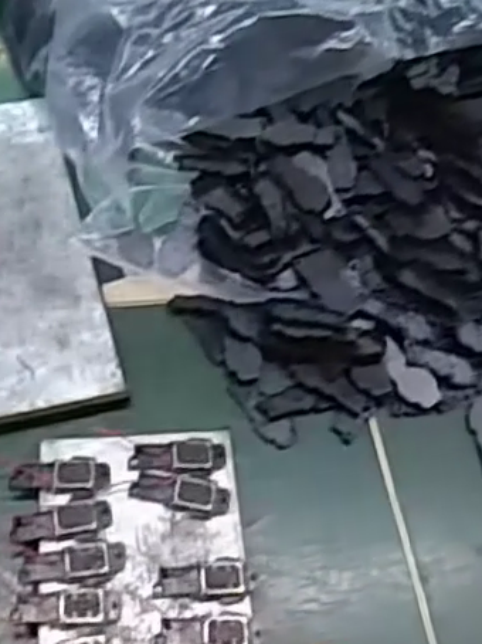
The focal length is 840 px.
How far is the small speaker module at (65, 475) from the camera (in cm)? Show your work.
Edges: (9, 476), (110, 475)
Real span: about 4.1 cm
Apparent span = sqrt((110 - 9)^2 + (476 - 475)^2) = 101 px
Depth = focal length * real span / apparent span = 840 * 4.1 / 101 = 34.1 cm
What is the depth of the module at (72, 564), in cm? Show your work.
Edges: (20, 568), (126, 558)
Real span: about 4.0 cm
Apparent span = sqrt((126 - 20)^2 + (568 - 558)^2) = 106 px
Depth = focal length * real span / apparent span = 840 * 4.0 / 106 = 31.7 cm
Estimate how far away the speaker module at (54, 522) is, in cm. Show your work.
Edges: (9, 532), (111, 512)
Real span: about 4.1 cm
Apparent span = sqrt((111 - 9)^2 + (532 - 512)^2) = 104 px
Depth = focal length * real span / apparent span = 840 * 4.1 / 104 = 33.1 cm
